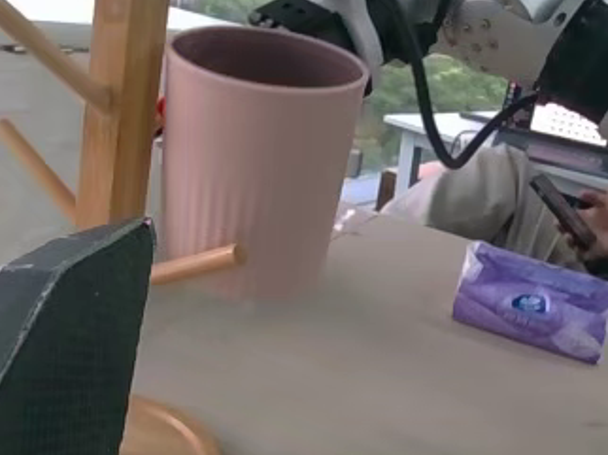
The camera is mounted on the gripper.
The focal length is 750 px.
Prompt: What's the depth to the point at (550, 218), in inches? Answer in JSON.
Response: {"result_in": 47.4}

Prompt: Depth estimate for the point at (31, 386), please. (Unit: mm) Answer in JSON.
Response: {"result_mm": 67}

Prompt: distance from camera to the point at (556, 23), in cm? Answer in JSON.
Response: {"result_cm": 37.1}

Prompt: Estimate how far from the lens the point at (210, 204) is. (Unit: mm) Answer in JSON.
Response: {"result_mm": 296}

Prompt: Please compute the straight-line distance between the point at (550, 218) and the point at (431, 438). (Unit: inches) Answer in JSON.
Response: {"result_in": 33.4}

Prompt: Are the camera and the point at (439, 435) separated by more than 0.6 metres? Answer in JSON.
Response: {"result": false}

